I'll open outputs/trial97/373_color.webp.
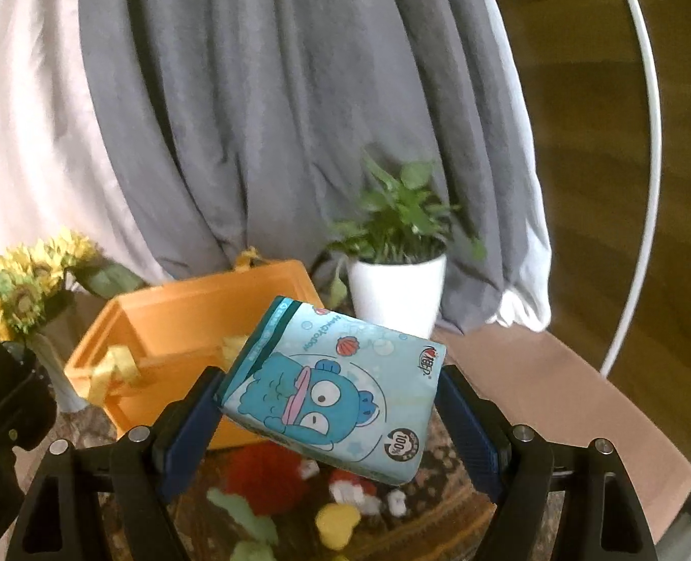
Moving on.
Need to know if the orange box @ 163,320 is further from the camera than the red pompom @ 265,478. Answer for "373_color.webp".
yes

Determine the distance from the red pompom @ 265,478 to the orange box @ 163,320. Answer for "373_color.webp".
It comes to 0.294 metres.

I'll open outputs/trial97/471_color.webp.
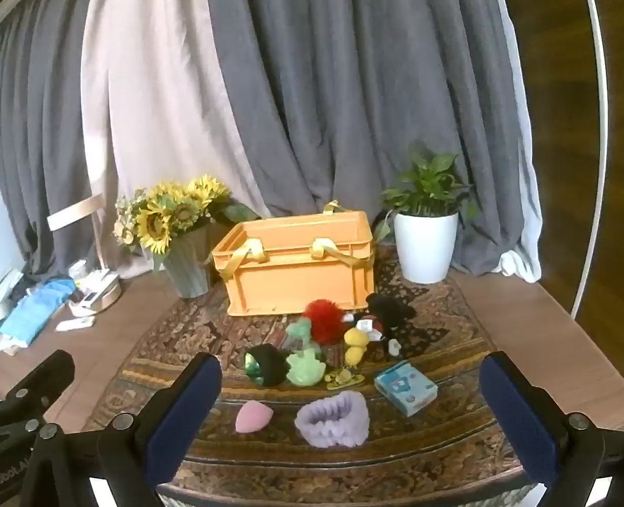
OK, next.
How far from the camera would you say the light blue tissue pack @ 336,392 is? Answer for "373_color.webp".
Close to 0.097 metres.

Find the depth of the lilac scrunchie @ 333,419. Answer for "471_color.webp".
Approximately 0.326 metres.

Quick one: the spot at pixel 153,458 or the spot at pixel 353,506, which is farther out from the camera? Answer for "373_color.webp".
The spot at pixel 353,506 is further.

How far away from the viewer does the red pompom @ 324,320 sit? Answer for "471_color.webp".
The camera is 0.477 metres from the red pompom @ 324,320.

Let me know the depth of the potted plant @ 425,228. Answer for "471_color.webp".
It's roughly 0.586 metres from the lens.

